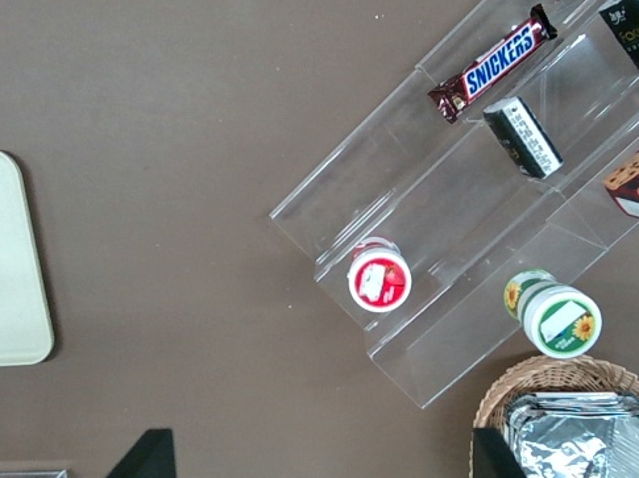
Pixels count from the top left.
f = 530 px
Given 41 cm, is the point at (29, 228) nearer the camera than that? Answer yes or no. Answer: no
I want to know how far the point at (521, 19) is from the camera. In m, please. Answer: 0.527 m
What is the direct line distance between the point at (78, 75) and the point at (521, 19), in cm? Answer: 46.1 cm
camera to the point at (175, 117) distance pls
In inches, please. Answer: 22.7 in
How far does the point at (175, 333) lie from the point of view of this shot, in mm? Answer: 629 mm
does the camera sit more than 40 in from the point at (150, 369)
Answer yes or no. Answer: no
